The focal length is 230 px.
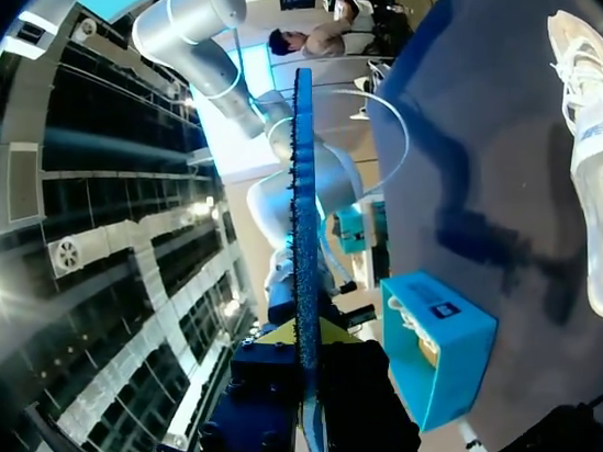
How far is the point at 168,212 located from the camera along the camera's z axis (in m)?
4.651

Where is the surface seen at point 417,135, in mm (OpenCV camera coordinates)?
(309, -245, 533)

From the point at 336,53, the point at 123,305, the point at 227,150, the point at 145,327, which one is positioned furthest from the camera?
the point at 145,327

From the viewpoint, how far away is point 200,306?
17.213ft

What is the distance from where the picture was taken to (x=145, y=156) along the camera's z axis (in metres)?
4.008

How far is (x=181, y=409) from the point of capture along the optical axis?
11.417 ft

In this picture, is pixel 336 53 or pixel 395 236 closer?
pixel 395 236

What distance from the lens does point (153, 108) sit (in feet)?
13.452

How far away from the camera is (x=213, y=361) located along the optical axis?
5164 mm

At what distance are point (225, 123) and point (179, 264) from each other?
4184 mm

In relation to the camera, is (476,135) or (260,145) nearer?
(476,135)

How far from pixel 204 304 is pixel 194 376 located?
1947 millimetres

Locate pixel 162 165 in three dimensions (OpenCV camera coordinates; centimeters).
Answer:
(-319.5, -140.1, 450.6)

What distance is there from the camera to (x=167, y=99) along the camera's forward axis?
4.511 meters

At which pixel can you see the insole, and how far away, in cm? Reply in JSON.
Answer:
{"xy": [303, 237], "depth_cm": 8.0}

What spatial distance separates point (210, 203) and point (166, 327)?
3.564m

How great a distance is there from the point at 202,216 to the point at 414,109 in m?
6.102

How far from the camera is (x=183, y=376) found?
396.0 cm
